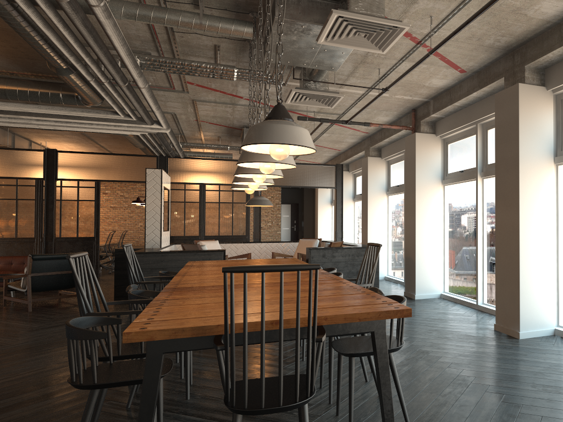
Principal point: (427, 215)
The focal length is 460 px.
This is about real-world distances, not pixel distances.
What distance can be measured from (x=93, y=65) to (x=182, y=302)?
11.2 ft

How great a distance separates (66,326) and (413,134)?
5820 millimetres

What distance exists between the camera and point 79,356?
6.78 feet

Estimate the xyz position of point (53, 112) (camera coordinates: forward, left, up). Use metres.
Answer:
(6.22, 5.09, 1.40)

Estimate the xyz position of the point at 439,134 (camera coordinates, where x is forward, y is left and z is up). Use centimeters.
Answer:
(740, -20, 131)

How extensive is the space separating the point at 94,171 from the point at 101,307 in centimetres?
432

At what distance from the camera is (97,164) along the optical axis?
377 inches

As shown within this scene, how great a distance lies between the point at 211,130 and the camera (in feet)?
30.2

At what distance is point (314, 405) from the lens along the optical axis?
2993 mm

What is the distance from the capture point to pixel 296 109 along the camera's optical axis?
7.56 m

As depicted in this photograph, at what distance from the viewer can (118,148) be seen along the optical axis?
11221mm

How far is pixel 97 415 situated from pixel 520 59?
15.2 ft

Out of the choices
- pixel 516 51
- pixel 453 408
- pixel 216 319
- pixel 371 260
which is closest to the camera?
pixel 216 319

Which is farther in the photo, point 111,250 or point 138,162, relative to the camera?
point 111,250

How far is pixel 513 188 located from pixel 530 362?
5.94ft

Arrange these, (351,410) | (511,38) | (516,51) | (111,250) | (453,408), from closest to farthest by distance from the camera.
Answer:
1. (351,410)
2. (453,408)
3. (511,38)
4. (516,51)
5. (111,250)

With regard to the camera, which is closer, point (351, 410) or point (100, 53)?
point (351, 410)

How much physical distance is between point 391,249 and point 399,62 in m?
5.26

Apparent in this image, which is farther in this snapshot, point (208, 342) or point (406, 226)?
point (406, 226)

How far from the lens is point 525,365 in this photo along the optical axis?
3.83 meters

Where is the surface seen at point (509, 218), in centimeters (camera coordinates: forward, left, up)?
(491, -90, -3)

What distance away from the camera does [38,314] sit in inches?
241

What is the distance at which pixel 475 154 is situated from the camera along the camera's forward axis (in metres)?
6.71
